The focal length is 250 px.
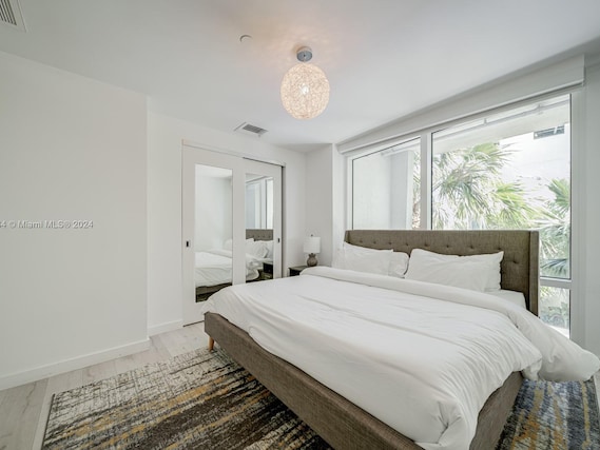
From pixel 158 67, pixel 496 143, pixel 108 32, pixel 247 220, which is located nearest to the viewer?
pixel 108 32

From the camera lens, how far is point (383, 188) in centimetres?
363

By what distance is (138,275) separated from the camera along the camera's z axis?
7.79ft

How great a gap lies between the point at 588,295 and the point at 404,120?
2.38m

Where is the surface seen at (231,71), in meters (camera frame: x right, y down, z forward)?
(-0.58, -1.30, 2.06)

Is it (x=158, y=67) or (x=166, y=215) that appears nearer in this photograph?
(x=158, y=67)

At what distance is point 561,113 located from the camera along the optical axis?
226 centimetres

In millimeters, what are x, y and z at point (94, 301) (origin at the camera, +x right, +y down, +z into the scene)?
(-1821, 682, 2131)

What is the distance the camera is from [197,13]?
59.0 inches

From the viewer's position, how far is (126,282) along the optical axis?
2.30m

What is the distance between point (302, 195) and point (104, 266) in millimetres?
2921

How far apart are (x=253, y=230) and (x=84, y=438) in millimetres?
2664

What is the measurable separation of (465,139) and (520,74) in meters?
0.71

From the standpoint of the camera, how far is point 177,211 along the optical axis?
2922 mm

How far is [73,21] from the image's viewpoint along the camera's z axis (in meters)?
1.55

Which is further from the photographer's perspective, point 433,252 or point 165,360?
point 433,252

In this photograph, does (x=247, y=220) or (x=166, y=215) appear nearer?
(x=166, y=215)

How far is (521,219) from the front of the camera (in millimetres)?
2433

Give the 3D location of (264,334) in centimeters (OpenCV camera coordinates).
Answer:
(-23, 69, 153)

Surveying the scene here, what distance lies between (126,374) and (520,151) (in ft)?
13.4

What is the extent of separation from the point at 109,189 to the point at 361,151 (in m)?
3.18

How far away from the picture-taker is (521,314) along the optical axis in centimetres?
155

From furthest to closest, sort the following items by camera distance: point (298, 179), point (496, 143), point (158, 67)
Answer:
point (298, 179) → point (496, 143) → point (158, 67)
